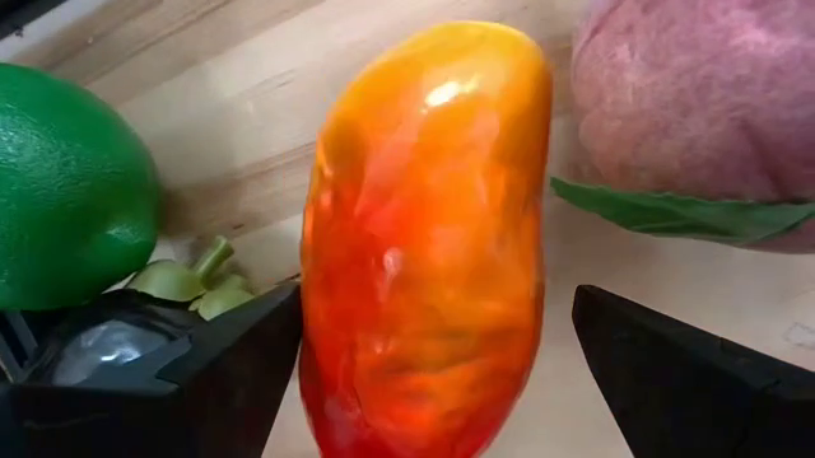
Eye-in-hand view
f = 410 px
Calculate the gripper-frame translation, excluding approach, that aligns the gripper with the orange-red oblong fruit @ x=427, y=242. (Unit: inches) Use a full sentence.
Move 0.3 inches left and 1.1 inches up to align with the orange-red oblong fruit @ x=427, y=242.

